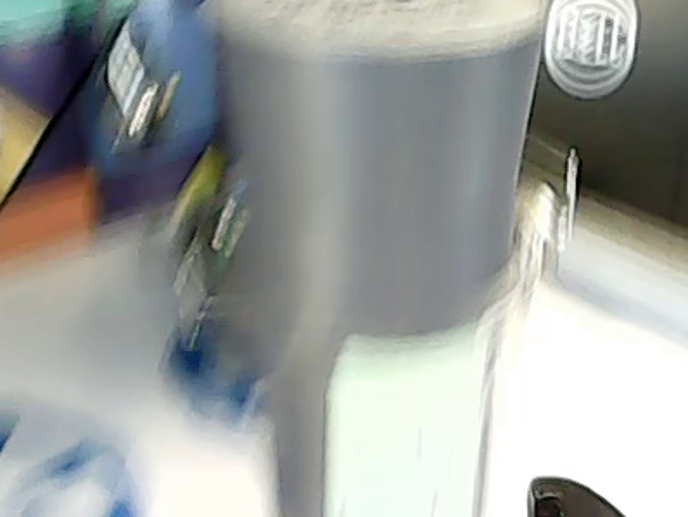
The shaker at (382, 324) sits 0.155 metres from the camera.
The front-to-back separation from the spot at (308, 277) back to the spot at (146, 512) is 0.100 metres.
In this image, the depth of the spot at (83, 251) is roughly 0.372 metres.
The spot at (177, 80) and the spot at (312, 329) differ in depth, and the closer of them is the spot at (312, 329).
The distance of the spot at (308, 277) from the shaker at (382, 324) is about 0.012 metres.
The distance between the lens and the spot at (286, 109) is 0.141 metres.
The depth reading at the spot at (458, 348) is 0.160 metres.
